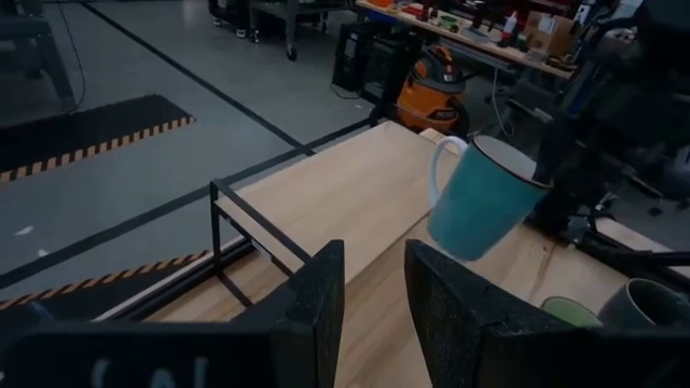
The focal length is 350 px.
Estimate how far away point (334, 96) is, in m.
3.102
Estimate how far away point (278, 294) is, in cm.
7.0
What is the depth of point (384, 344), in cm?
49.0
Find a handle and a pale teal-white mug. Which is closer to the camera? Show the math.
Handle: pixel (432, 181), depth ≈ 52.6 cm
Pale teal-white mug: pixel (492, 194), depth ≈ 34.1 cm
Depths: 34.1 < 52.6
Answer: pale teal-white mug
